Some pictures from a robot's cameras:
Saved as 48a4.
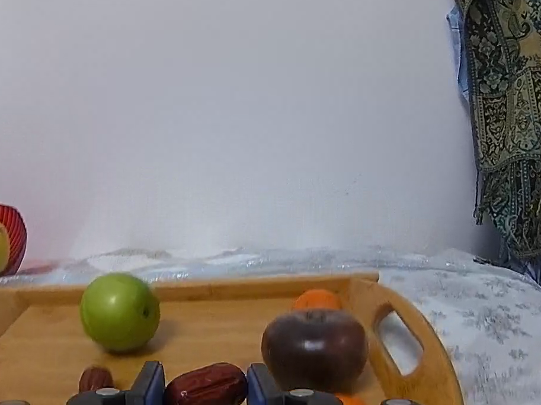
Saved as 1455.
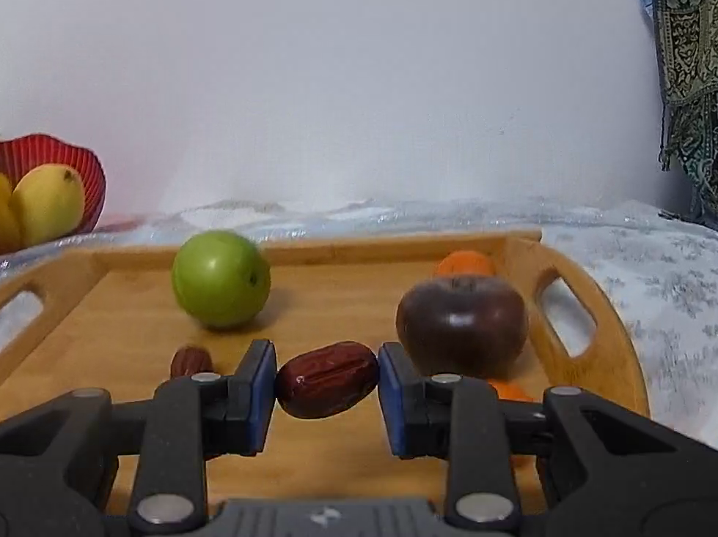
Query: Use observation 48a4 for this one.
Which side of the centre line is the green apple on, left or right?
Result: left
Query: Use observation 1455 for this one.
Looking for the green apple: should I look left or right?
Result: left
